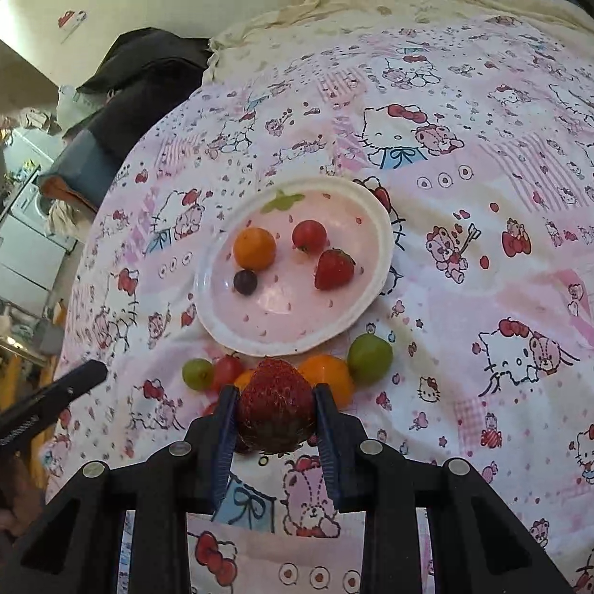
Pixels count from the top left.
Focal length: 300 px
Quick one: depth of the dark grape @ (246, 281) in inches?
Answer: Roughly 11.3 inches.
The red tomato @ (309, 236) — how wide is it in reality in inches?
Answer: Roughly 1.3 inches.
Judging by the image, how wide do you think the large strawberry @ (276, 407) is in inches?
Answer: Roughly 1.1 inches.
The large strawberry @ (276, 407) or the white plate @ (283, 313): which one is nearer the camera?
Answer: The large strawberry.
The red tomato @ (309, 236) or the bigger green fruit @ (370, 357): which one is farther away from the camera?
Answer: The red tomato.
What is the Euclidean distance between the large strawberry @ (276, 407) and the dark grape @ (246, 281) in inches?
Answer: Roughly 7.9 inches.
